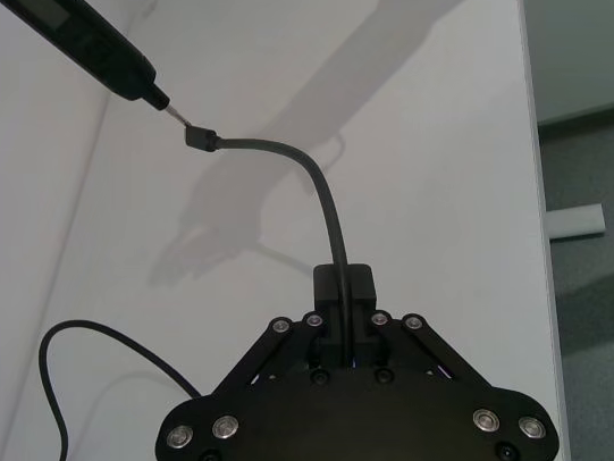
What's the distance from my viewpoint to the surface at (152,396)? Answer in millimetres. I'd say 354 millimetres.
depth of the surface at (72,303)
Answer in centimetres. Its depth is about 49.3 centimetres.
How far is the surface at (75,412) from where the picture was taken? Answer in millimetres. Estimated at 406 millimetres.
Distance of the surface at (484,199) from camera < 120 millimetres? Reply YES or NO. NO
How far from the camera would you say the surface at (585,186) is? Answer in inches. It's roughly 36.8 inches from the lens.
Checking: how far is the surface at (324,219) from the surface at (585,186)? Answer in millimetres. ~848 millimetres
